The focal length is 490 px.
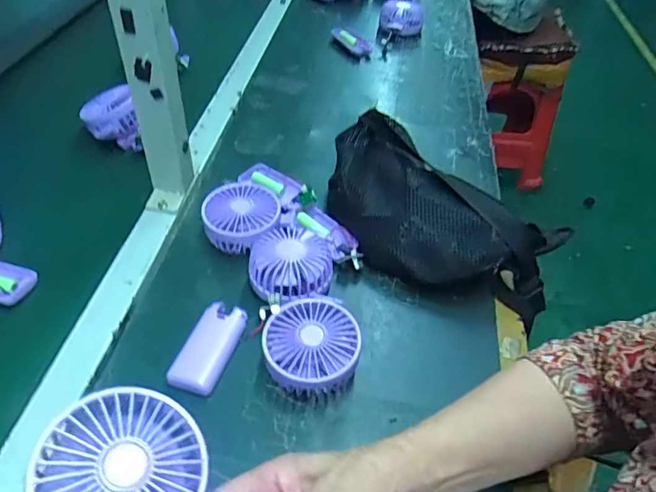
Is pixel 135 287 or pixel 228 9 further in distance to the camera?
pixel 228 9

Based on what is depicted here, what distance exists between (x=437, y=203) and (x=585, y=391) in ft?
0.775

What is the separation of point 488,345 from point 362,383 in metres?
0.137

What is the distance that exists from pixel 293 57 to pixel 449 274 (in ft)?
1.979

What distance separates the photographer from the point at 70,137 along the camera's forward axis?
1.041 metres

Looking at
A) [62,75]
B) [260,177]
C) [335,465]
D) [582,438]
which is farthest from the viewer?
[62,75]

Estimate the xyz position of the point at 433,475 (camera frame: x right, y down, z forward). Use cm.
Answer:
(6.5, 14.1, 30.3)

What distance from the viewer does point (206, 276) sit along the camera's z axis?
550 mm

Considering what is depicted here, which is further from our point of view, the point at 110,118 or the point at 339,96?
the point at 339,96

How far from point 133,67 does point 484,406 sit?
452 mm

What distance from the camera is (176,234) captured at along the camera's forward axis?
58.5 centimetres

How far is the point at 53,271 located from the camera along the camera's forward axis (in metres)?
1.107

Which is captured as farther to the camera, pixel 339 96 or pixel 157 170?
pixel 339 96

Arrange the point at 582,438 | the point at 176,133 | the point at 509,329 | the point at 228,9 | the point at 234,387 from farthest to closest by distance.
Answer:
the point at 228,9, the point at 176,133, the point at 509,329, the point at 234,387, the point at 582,438

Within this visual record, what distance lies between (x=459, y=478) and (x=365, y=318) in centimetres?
20.8

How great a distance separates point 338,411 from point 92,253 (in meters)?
0.889

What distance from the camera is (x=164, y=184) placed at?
0.616 meters

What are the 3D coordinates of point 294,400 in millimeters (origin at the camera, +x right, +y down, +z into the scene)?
(-30, 138, 440)

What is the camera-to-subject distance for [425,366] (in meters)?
0.480

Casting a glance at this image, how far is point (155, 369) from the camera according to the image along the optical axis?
18.54 inches

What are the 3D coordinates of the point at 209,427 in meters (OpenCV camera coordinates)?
(-0.102, 0.156, 0.423)

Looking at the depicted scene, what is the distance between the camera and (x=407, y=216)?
0.522 m

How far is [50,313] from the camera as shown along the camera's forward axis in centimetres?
109.0
